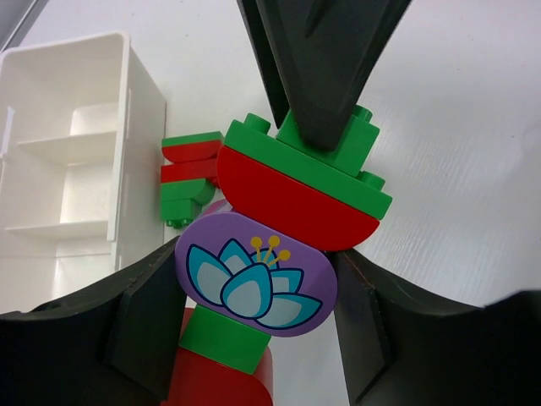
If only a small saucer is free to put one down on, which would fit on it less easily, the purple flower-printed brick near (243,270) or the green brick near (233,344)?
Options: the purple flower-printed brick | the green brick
the purple flower-printed brick

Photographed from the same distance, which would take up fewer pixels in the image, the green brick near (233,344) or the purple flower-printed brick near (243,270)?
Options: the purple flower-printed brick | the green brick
the green brick

